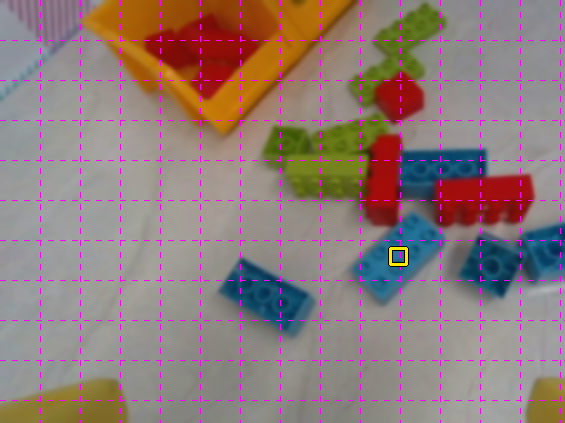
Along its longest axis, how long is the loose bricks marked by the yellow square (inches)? 2.6 inches
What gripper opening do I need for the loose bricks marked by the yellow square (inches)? 1.4 inches
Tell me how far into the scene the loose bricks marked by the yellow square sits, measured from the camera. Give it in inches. 11.0 inches
